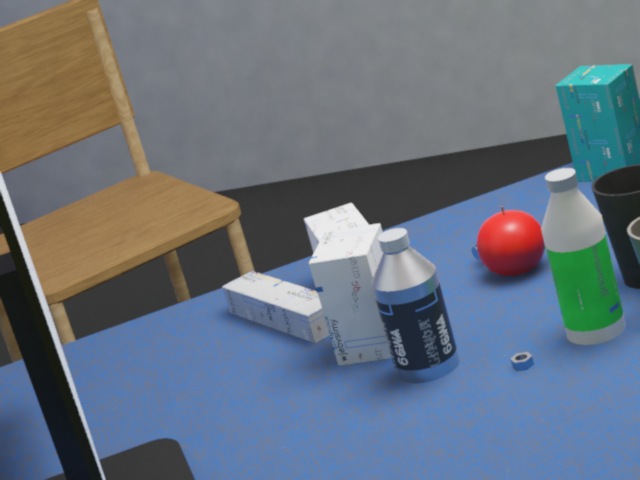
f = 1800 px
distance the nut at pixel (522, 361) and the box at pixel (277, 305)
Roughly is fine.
1 ft.
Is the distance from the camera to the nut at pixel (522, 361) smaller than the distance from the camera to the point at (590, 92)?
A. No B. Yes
B
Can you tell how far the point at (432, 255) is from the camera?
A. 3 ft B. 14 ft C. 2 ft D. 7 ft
D
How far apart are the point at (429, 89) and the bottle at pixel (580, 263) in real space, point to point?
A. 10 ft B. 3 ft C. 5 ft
A
